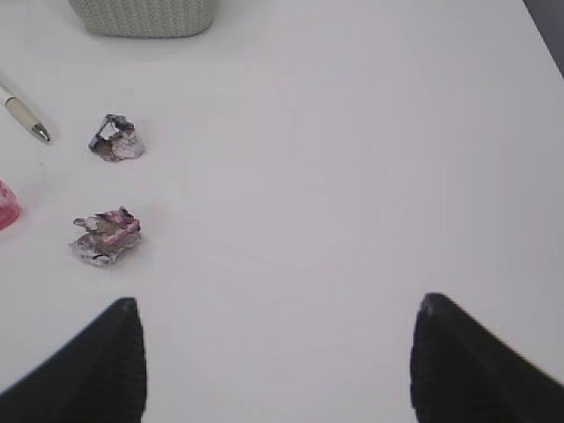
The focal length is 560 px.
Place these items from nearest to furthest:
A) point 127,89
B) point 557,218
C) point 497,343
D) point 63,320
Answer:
1. point 497,343
2. point 63,320
3. point 557,218
4. point 127,89

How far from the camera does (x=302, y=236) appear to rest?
0.398 m

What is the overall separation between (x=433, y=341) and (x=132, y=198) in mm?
337

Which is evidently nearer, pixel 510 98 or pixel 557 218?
pixel 557 218

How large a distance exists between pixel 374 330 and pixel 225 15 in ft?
1.146

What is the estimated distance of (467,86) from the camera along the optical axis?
0.499 meters

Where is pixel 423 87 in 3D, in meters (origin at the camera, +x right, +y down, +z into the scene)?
(0.126, -0.110, 0.496)

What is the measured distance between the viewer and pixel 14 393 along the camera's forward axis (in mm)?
83

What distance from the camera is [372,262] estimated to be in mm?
387

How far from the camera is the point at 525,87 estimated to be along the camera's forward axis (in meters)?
0.500

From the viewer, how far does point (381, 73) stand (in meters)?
0.505

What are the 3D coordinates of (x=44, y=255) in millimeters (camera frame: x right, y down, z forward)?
(-160, 30, 382)

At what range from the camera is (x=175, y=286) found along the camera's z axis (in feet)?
1.219

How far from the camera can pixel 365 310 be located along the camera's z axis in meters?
0.367

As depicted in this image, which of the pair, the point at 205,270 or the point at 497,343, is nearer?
the point at 497,343

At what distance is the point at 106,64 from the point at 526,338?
0.400 meters

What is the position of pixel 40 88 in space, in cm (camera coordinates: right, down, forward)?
(-20.4, -10.4, 47.6)

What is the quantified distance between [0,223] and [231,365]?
0.189m

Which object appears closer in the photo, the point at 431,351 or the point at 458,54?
the point at 431,351

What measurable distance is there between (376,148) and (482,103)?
11.2 cm

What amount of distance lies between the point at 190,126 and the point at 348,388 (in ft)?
0.790

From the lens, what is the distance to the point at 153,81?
1.599 feet

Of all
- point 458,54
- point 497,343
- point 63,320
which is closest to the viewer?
point 497,343
